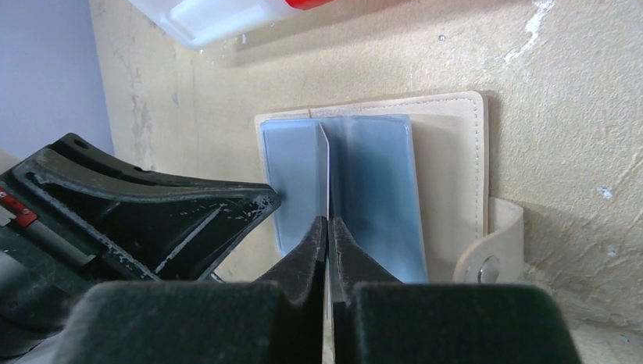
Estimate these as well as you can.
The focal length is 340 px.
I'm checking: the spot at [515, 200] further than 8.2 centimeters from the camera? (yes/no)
yes

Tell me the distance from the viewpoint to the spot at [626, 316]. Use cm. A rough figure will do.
It's about 10 centimeters away.

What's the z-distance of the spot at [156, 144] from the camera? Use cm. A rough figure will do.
Close to 43 centimeters.

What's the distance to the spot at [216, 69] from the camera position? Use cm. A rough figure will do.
The depth is 28 centimeters.

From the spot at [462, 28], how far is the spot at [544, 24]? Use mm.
Estimated: 28 millimeters.

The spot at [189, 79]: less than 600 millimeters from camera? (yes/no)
yes

